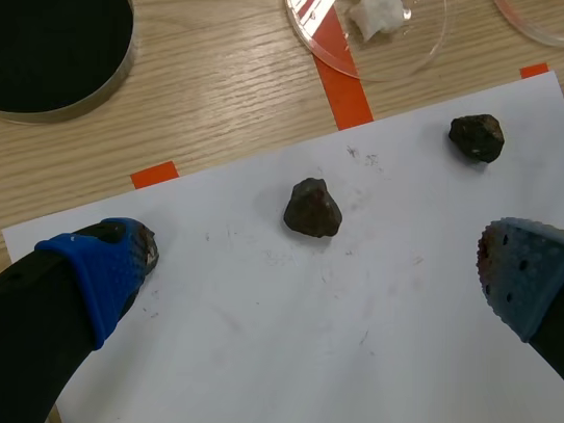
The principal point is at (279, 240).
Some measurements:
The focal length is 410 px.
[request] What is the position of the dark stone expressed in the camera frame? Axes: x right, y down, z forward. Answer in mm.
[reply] (14, -13, 179)
